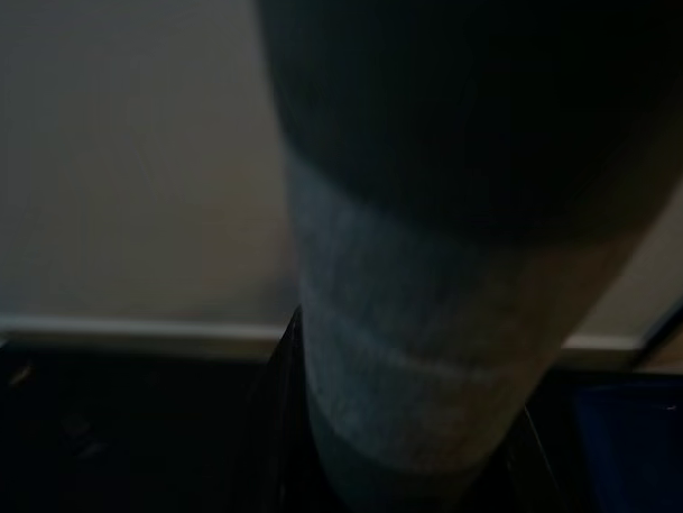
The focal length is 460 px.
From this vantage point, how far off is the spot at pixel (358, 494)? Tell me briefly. Close to 0.067 m.
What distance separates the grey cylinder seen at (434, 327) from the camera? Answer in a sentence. The camera is 0.050 m from the grey cylinder seen at (434, 327).
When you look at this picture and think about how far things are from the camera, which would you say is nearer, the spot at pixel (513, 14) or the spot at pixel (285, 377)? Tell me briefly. The spot at pixel (513, 14), I think.
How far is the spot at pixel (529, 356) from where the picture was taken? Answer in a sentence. I'd say 0.054 m.
